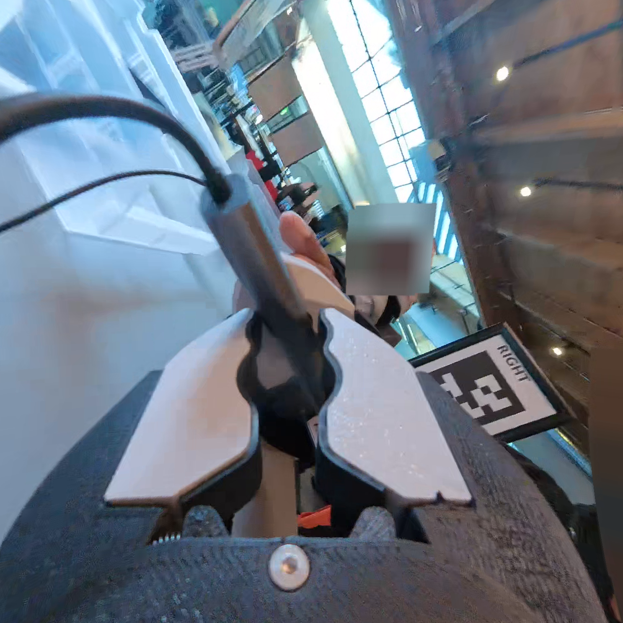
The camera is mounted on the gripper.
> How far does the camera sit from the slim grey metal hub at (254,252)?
In camera coordinates, the slim grey metal hub at (254,252) has a depth of 3.9 inches.
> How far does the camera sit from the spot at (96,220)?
In camera coordinates, the spot at (96,220) has a depth of 9.5 inches.
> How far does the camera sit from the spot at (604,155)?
In camera coordinates, the spot at (604,155) has a depth of 125.7 inches.
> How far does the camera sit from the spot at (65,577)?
In camera coordinates, the spot at (65,577) has a depth of 1.8 inches.
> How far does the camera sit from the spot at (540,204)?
In camera coordinates, the spot at (540,204) has a depth of 167.1 inches.
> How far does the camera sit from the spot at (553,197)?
In camera coordinates, the spot at (553,197) has a depth of 157.8 inches.
